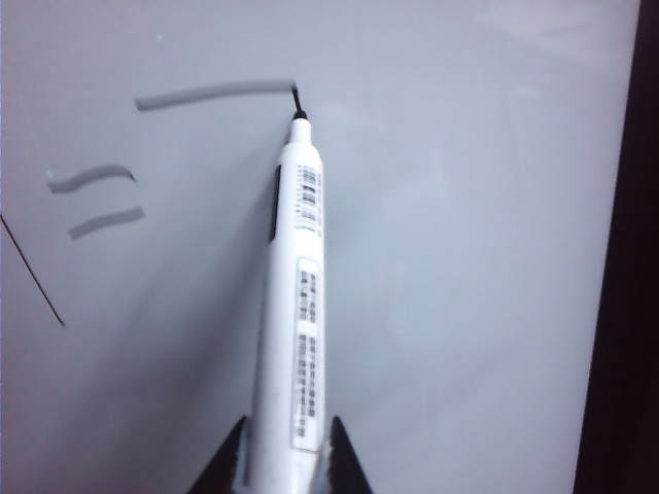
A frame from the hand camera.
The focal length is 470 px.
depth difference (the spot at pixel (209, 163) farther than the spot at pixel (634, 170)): 24 mm.
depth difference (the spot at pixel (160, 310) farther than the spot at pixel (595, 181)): 62 mm.
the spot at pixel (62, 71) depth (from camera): 167 mm.
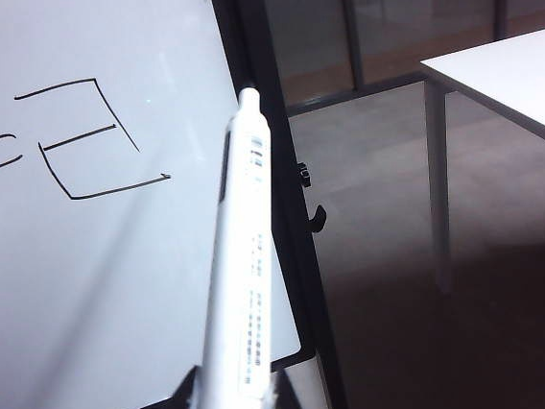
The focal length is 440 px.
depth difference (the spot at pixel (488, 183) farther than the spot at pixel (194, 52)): 1670 mm.
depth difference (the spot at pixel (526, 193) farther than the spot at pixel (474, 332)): 536 mm.
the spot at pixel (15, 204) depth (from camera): 363 mm.
